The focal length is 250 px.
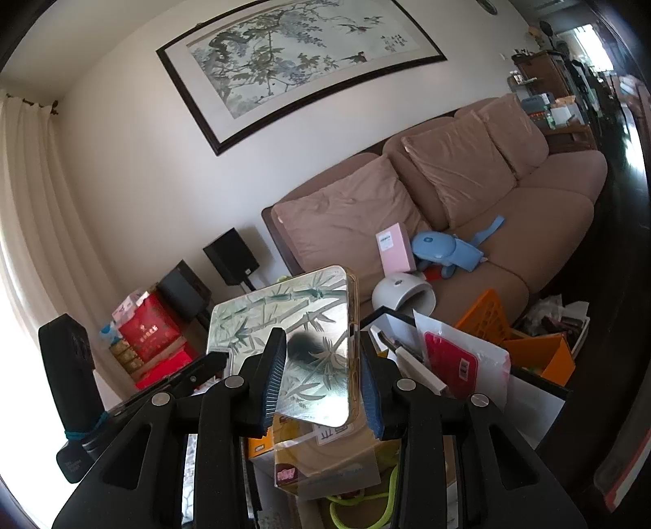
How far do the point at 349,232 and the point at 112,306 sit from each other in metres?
1.218

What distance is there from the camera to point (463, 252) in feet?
2.263

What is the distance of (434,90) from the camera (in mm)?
1162

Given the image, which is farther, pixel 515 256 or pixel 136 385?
pixel 136 385

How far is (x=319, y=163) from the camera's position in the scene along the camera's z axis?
118.6cm

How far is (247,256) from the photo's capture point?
1.085 metres

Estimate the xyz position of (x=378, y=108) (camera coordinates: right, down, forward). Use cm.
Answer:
(32.4, -89.9, 115.3)

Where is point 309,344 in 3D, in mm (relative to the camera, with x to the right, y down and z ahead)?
(-5, 37, 122)

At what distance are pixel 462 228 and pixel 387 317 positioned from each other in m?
0.783

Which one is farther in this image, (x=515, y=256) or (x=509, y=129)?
(x=509, y=129)

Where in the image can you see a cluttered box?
(542, 392)

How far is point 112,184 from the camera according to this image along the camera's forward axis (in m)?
0.984

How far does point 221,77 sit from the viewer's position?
98.6cm

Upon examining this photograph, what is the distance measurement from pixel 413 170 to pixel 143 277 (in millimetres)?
1500

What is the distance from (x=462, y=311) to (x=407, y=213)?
1.621ft

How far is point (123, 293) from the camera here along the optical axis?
106.8cm

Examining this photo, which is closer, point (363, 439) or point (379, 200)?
point (363, 439)

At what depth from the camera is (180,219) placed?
1134 mm
